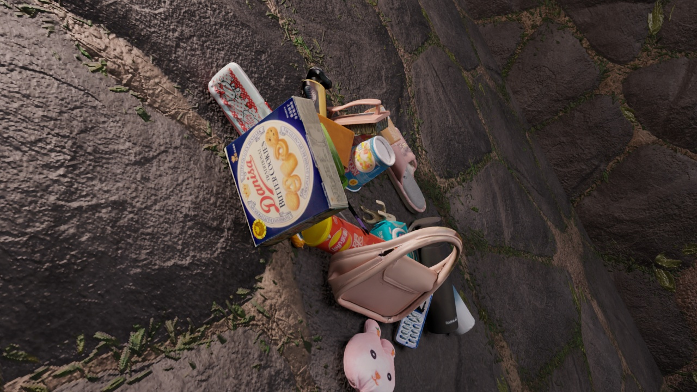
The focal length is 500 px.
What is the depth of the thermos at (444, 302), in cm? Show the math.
Opposite edges: (443, 244), (451, 333)
Actual size parallel to the image plane ≈ 20.6 cm
Apparent size = √((451 - 443)² + (333 - 244)²) = 89 px
Distance = focal length · actual size / apparent size = 500 · 20.6 / 89 = 115.7 cm
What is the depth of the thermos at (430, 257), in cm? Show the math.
Opposite edges: (427, 217), (447, 334)
Actual size parallel to the image plane ≈ 25.4 cm
Apparent size = √((447 - 427)² + (334 - 217)²) = 119 px
Distance = focal length · actual size / apparent size = 500 · 25.4 / 119 = 106.7 cm
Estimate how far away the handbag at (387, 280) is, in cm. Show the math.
Opposite edges: (328, 284), (462, 246)
Actual size parallel to the image plane ≈ 25.0 cm
Apparent size = √((462 - 328)² + (284 - 246)²) = 139 px
Distance = focal length · actual size / apparent size = 500 · 25.0 / 139 = 89.9 cm
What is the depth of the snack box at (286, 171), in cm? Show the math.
Opposite edges: (266, 116), (304, 229)
Actual size parallel to the image plane ≈ 18.7 cm
Apparent size = √((304 - 266)² + (229 - 116)²) = 119 px
Distance = focal length · actual size / apparent size = 500 · 18.7 / 119 = 78.6 cm
